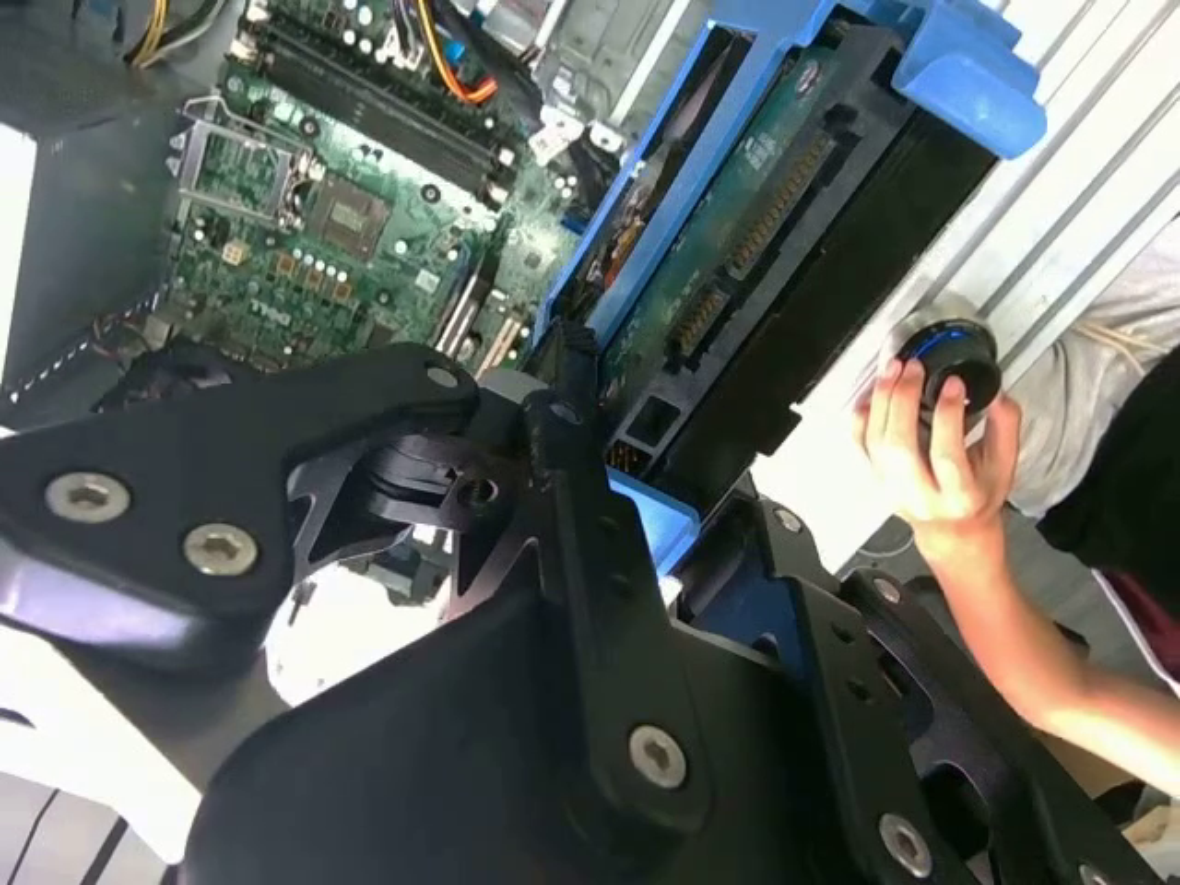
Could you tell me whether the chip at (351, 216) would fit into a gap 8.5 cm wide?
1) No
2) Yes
2
